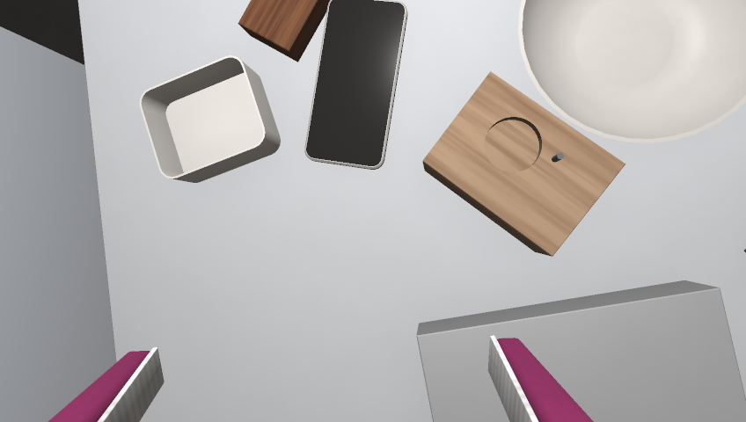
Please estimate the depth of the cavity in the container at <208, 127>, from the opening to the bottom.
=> Approx. 35 millimeters.
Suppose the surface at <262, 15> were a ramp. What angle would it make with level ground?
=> Approx. 0 deg.
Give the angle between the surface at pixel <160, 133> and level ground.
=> Approx. 90 deg.
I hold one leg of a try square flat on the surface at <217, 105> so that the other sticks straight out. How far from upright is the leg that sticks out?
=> Approx. 0 deg.
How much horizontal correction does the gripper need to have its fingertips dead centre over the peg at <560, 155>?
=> Approx. 133 millimeters.
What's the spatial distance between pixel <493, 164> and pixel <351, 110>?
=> Approx. 135 millimeters.
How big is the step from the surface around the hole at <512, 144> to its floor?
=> Approx. 9 millimeters.
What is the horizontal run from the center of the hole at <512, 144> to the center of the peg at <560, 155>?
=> Approx. 30 millimeters.
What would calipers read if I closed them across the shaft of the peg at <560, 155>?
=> Approx. 4 millimeters.
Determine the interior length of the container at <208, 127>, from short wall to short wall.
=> Approx. 94 millimeters.
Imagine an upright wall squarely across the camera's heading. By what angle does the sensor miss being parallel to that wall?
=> Approx. 82 deg.
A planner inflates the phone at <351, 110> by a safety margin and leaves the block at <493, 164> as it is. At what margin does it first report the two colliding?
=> Approx. 35 millimeters.
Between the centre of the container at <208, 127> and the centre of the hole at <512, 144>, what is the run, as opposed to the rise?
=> Approx. 249 millimeters.
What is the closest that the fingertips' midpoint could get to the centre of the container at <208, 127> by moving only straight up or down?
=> Approx. 208 millimeters.
